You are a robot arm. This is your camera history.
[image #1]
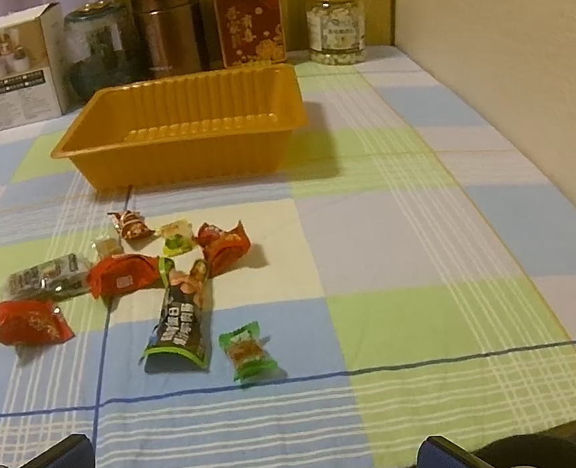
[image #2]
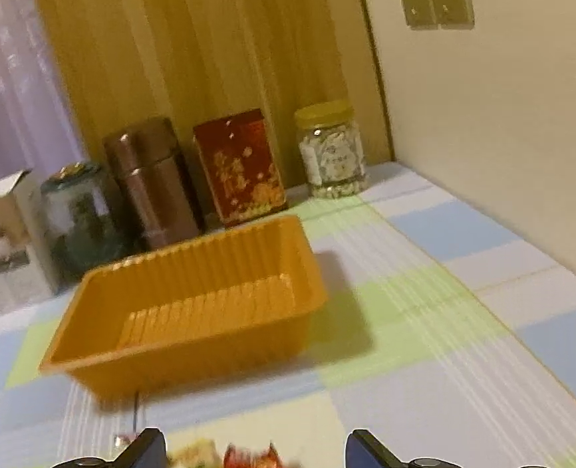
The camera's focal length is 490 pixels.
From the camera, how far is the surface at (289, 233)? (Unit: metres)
0.561 m
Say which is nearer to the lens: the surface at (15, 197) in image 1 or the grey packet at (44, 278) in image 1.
the grey packet at (44, 278) in image 1
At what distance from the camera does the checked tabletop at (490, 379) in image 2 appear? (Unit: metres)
0.364 m
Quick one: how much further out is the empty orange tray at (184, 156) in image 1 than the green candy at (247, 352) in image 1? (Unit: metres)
0.187 m
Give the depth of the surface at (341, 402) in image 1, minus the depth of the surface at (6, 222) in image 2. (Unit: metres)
-0.336 m
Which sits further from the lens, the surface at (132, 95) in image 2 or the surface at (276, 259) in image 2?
the surface at (132, 95) in image 2
